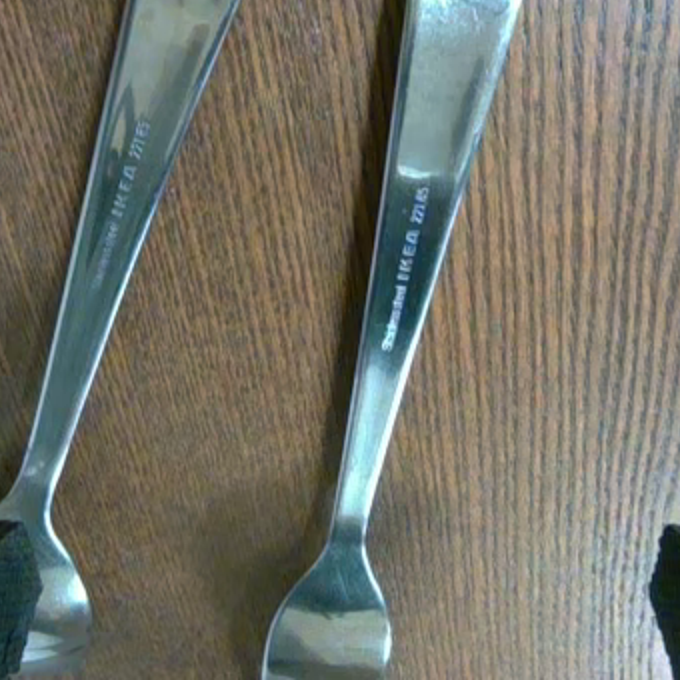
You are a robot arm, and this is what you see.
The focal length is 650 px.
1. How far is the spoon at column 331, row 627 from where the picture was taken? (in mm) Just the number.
151
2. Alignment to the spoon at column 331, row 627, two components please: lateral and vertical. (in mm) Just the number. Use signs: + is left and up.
1, -57
